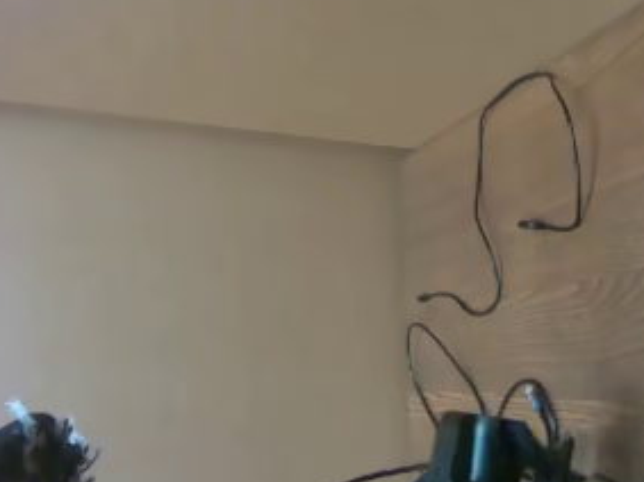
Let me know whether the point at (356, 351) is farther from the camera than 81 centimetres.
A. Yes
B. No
A

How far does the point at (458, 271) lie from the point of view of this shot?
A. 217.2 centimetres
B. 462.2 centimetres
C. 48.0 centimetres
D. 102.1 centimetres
D

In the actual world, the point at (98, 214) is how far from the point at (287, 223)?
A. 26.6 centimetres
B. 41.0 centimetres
A

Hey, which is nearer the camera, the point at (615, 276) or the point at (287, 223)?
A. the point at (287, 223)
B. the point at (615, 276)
B

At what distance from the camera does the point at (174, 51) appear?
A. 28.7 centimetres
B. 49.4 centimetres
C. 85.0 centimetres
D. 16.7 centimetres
C

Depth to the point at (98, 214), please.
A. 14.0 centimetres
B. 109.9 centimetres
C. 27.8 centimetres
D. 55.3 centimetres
B

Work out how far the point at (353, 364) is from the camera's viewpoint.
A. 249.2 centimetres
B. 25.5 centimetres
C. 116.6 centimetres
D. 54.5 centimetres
C

